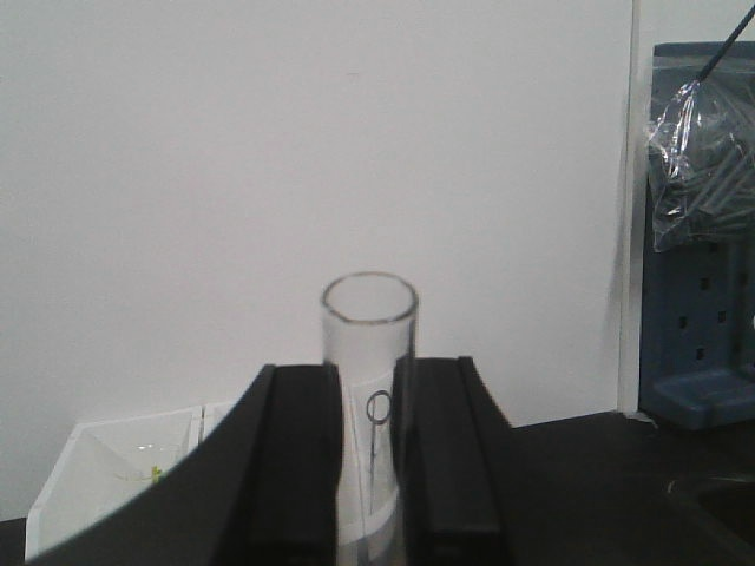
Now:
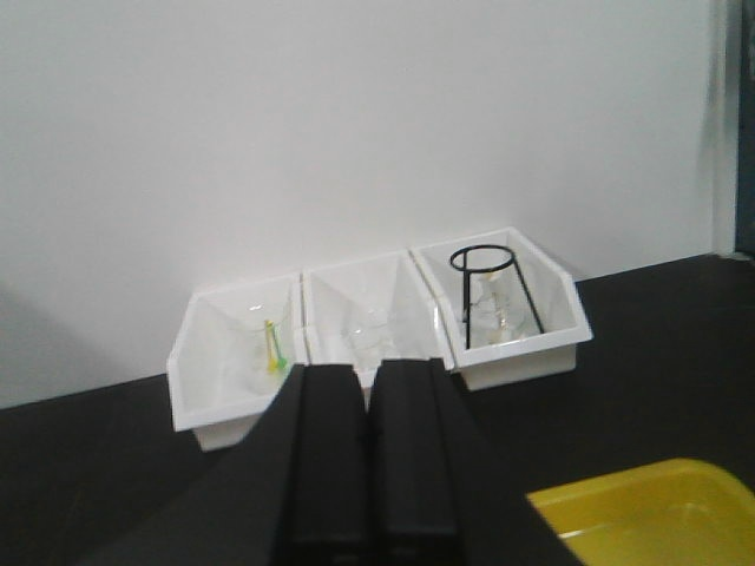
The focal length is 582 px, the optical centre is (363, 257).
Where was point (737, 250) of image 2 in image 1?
[641, 410]
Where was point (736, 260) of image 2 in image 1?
[640, 420]
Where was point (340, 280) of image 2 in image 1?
hidden
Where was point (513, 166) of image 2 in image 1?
[433, 312]
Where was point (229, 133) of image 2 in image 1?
[144, 256]
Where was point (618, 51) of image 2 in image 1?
[533, 214]
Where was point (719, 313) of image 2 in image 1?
[626, 479]
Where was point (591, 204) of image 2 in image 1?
[506, 355]
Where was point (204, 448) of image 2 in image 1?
out of view
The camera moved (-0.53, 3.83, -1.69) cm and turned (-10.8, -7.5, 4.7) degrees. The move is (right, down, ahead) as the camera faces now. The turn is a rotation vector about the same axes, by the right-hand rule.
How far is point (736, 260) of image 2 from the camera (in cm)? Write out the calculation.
Match in image 1: (640, 420)
Lens distortion: small
With the camera's turn undone = (640, 420) rotated by (10.8, 7.5, -4.7) degrees = (738, 287)
Parallax in y = 287 - 260 = 27 px
Pixels from centre = 287 - 257 = 30 px
Depth = (focal length × move down - pixels from centre × move ahead) / parallax = (582 × 3.83 - 30 × (-1.69)) / 27 = (2229.06 - (-50.7)) / 27 = 2279.76 / 27 = 84.4 cm
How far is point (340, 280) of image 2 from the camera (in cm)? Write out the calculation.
Match in image 1: hidden, so can't triangulate
Estimated depth ≈ 82.5 cm
